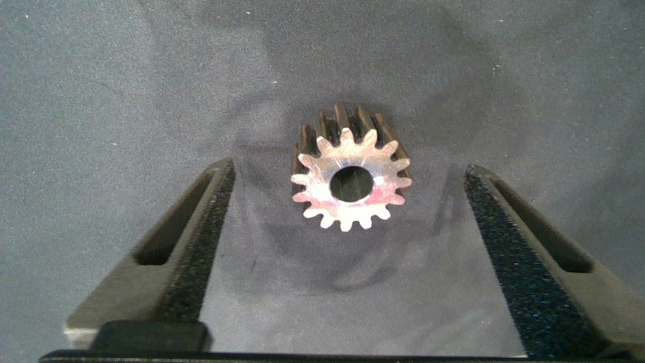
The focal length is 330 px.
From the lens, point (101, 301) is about 6.8 cm away.
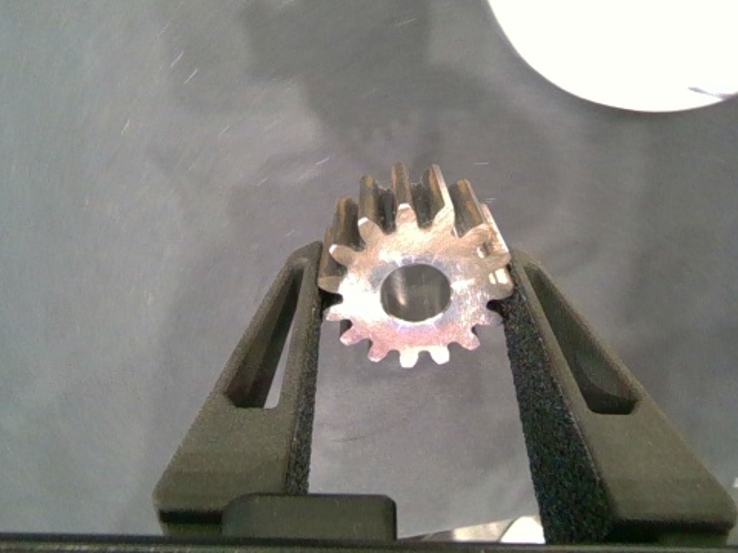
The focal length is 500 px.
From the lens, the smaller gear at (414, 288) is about 10.8 cm away.
